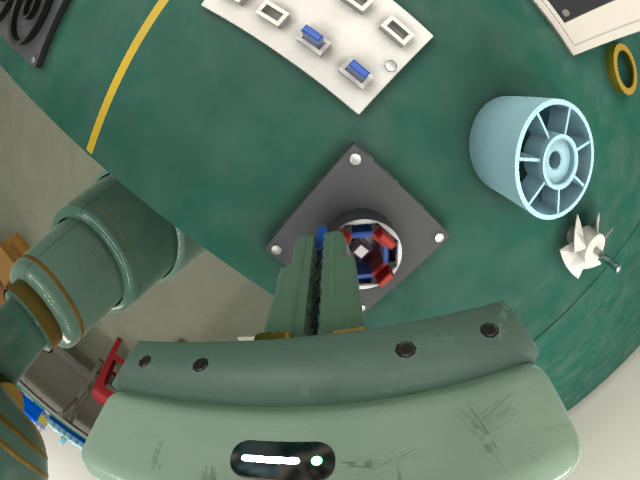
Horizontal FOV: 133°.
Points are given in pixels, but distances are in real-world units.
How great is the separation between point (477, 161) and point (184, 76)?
23.7cm

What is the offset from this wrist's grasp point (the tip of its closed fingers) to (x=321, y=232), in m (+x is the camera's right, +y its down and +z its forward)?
(-0.001, -0.010, 0.006)

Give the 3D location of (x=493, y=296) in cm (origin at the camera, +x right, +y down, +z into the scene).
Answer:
(19.0, 6.2, 25.7)

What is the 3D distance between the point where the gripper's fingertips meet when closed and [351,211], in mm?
58

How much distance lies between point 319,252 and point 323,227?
0.025 m

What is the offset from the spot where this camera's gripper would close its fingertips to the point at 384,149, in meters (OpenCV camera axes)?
(0.047, -0.073, 0.043)

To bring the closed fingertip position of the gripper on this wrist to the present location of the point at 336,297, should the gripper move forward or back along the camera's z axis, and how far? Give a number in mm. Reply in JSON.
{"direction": "back", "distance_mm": 57}

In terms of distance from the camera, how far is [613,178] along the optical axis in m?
0.184

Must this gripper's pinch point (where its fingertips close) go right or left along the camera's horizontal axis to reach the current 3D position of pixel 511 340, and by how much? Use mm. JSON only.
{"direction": "right", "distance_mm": 41}

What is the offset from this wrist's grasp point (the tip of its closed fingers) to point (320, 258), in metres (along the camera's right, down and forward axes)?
(-0.001, 0.005, -0.008)

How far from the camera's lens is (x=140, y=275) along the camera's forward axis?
0.431 m

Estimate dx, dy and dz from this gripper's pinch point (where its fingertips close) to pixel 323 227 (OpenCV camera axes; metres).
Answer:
(0.001, -0.013, 0.011)

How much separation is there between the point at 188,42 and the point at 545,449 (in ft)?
0.880

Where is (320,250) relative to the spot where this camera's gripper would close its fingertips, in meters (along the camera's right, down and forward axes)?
(-0.001, 0.000, -0.010)

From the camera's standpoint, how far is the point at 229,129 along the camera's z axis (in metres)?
0.191

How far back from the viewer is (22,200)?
1.058 metres

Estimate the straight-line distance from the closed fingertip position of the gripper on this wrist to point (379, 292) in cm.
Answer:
10.7

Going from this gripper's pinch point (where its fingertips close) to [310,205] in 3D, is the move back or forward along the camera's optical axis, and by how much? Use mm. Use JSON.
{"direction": "forward", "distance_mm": 50}

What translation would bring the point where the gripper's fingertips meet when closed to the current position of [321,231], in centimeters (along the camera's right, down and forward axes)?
(-0.1, -1.0, 0.7)

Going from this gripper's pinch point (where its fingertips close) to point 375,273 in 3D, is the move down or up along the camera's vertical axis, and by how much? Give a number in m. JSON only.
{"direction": "down", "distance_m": 0.020}
